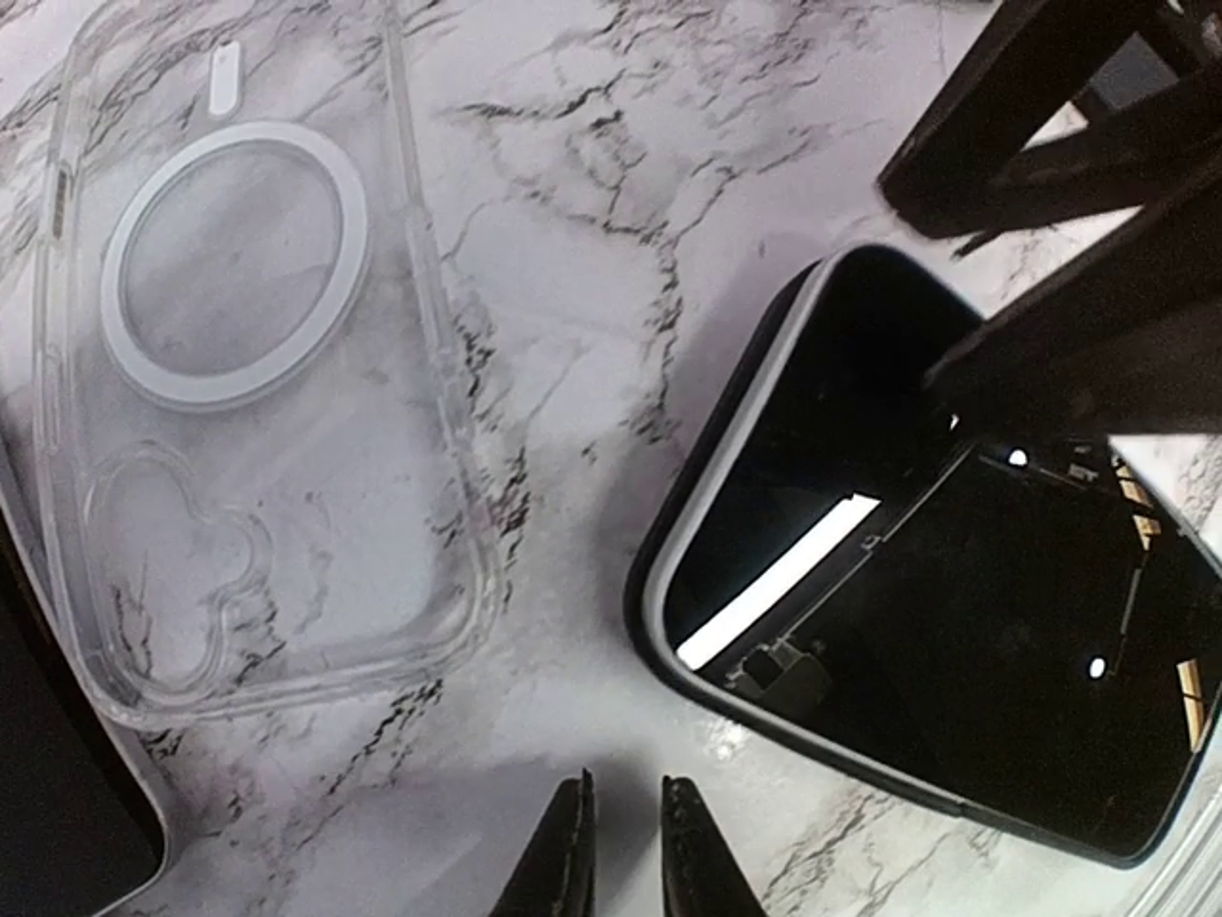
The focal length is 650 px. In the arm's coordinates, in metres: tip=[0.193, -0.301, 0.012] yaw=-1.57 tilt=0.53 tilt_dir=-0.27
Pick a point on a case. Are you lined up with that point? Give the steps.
Case: pixel (270, 530)
Going straight down, the gripper lands at: (625, 796)
Offset right in the picture ≈ -0.057 m
Offset up in the picture ≈ 0.045 m
Picture right, in the arm's axes = (cos(yaw), sin(yaw)) = (cos(-1.57), sin(-1.57)) = (0.001, -1.000)
Picture up, in the arm's axes = (-sin(yaw), cos(yaw)) = (1.000, 0.001)
Move = offset right × picture right + offset up × picture up = -0.057 × (0.001, -1.000) + 0.045 × (1.000, 0.001) = (0.045, 0.057) m
Goal = tip + move = (0.193, -0.301) + (0.045, 0.057) = (0.238, -0.244) m
Length of the move = √(0.045² + 0.057²) = 0.073 m
Lined up (within 0.02 m)? 0.073 ≥ 0.02, so no
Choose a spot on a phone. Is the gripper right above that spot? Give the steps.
Phone: pixel (974, 621)
Going straight down, the gripper lands at: (625, 796)
Offset right in the picture ≈ 0.057 m
Offset up in the picture ≈ 0.028 m
Picture right, in the arm's axes = (cos(yaw), sin(yaw)) = (cos(-1.57), sin(-1.57)) = (0.001, -1.000)
Picture up, in the arm's axes = (-sin(yaw), cos(yaw)) = (1.000, 0.001)
Move = offset right × picture right + offset up × picture up = 0.057 × (0.001, -1.000) + 0.028 × (1.000, 0.001) = (0.028, -0.057) m
Goal = tip + move = (0.193, -0.301) + (0.028, -0.057) = (0.221, -0.358) m
Length of the move = √(0.028² + (-0.057)²) = 0.064 m
Lined up (within 0.02 m)? 0.064 ≥ 0.02, so no
